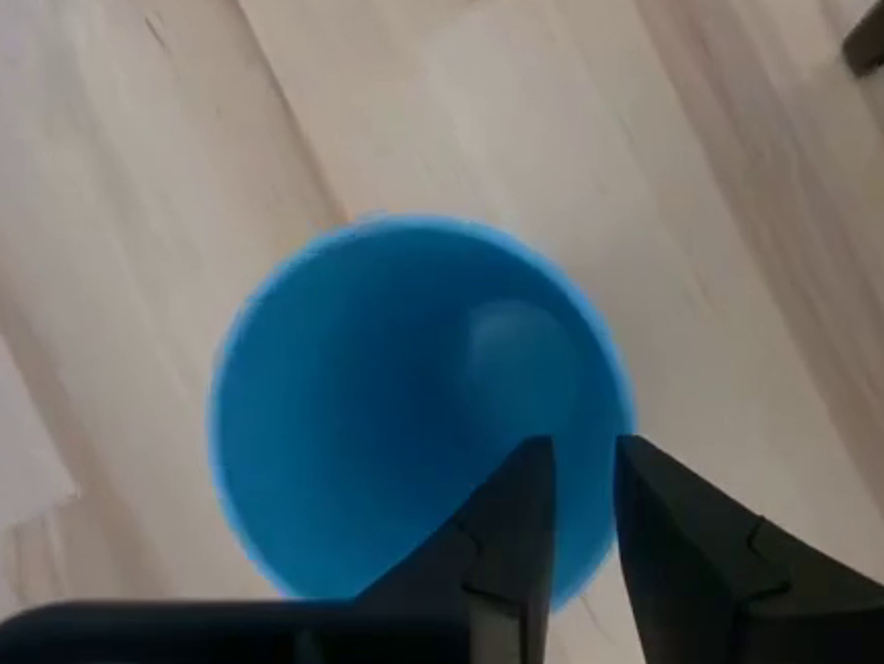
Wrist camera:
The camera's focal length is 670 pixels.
- How far must the end effector move forward until its tips are level with the cup located at (393, 385) (centimetres)? Reply in plain English.
- Still 7.7 centimetres.
- The cup located at (393, 385), left of the hand or right of it? Reply in plain English.
- Left, no doubt.
